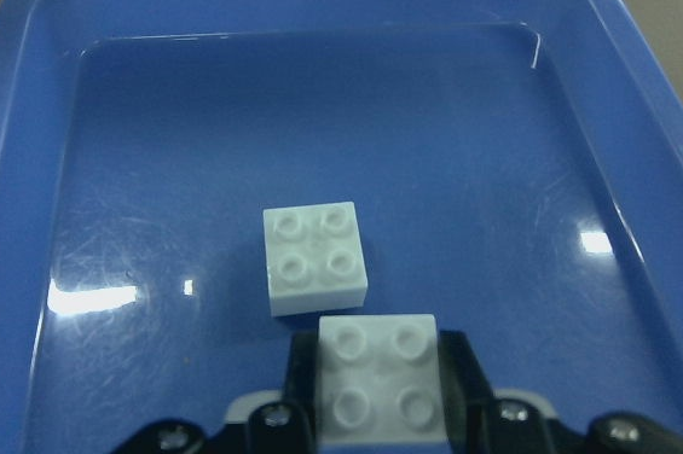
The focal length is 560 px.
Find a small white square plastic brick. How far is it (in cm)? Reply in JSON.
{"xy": [317, 273], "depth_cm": 18.2}
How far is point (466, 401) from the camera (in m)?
0.121
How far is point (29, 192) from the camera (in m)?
0.203
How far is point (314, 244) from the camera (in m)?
0.187
